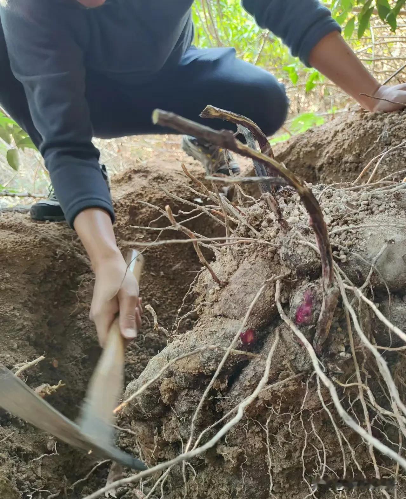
Question: the depth at the sneaker @ x=54, y=205 in inches?
Answer: 40.0

